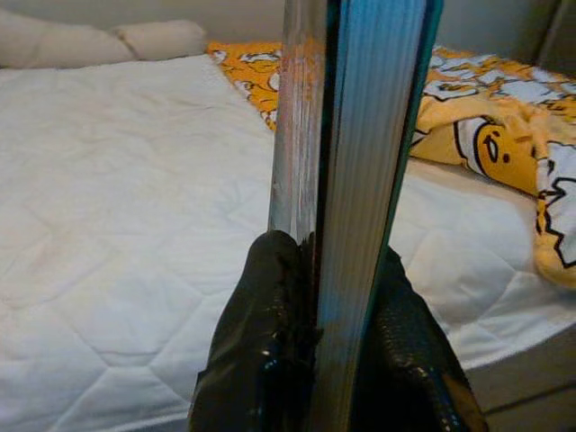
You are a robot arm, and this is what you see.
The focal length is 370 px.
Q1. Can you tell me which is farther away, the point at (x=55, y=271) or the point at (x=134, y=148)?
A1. The farther one is the point at (x=134, y=148).

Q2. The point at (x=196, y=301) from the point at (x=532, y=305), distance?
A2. Approximately 0.406 meters.

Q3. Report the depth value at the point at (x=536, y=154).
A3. 0.512 meters from the camera.

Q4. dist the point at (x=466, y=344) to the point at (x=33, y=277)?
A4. About 0.501 meters, straight-line.

